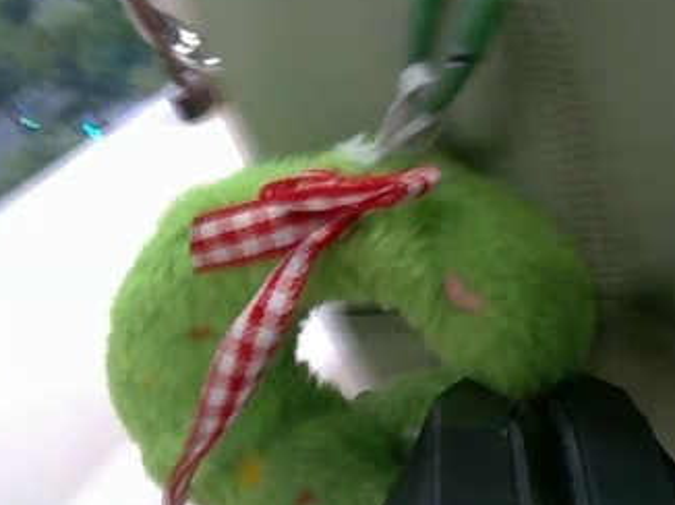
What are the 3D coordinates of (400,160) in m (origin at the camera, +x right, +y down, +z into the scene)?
(0.007, -0.010, 0.095)

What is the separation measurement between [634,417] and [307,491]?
0.046 meters

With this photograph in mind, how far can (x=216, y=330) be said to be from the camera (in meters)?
0.103

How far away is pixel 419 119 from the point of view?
0.092 meters

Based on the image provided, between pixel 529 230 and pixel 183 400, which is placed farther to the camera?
pixel 183 400

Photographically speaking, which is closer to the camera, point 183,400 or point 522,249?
point 522,249

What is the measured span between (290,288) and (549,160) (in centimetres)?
3.2

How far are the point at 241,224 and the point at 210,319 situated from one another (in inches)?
0.57

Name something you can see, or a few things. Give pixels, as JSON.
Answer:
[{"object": "green plush keychain", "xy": [338, 354]}]

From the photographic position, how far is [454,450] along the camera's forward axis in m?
0.072

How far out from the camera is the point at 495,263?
0.280 feet

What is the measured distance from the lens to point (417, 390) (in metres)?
0.099

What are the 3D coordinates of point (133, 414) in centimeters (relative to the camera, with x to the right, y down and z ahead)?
(-2.8, 2.3, 11.5)

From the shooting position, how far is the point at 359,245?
92mm

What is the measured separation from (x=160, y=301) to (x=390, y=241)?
0.107 ft

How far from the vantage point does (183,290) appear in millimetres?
103

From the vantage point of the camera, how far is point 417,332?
9.3 centimetres
